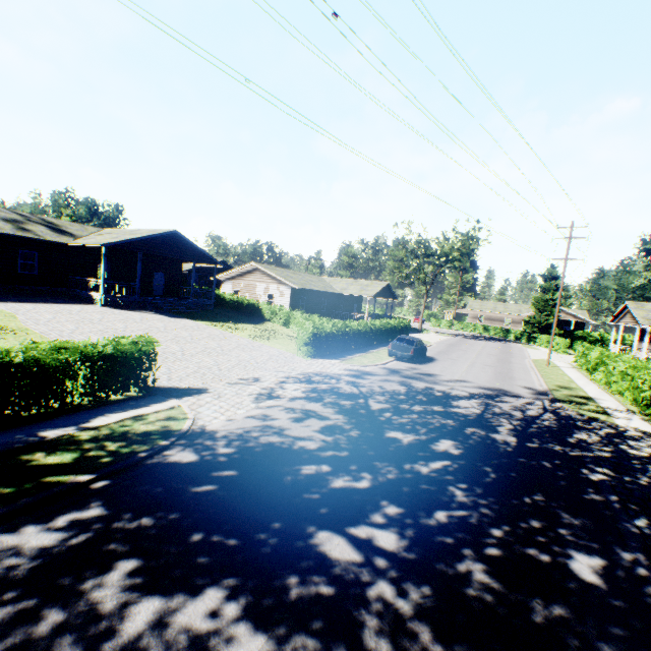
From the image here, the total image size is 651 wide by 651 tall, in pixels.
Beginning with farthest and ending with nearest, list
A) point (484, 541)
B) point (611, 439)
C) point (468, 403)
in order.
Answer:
point (468, 403)
point (611, 439)
point (484, 541)

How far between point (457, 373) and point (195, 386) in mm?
15387

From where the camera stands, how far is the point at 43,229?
80.0ft

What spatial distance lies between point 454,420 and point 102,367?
11.4 metres

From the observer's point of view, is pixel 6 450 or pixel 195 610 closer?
pixel 195 610

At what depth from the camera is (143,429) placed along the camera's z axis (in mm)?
8102

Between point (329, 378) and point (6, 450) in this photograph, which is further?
point (329, 378)

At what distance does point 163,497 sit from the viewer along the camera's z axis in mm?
5836

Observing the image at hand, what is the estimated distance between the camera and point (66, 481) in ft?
19.1

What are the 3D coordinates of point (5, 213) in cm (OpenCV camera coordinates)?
(-2388, -839, 2430)

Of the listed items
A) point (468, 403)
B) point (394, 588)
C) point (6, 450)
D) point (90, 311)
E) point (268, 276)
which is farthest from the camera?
point (268, 276)

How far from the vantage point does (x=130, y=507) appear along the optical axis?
552 centimetres

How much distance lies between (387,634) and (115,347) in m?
9.52

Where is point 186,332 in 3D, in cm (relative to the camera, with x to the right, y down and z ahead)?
(-878, 42, 2058)

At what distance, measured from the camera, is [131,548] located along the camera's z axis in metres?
4.67

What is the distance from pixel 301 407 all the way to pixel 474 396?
8835 mm

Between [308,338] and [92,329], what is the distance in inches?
454

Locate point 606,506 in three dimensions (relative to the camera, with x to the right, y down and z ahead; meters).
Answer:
(6.15, 3.95, 7.12)

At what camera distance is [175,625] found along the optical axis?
146 inches

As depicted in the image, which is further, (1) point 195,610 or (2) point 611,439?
(2) point 611,439

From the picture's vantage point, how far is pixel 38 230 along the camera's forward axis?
23719mm

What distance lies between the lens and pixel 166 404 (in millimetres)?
9891

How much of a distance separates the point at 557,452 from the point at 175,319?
23.0 m
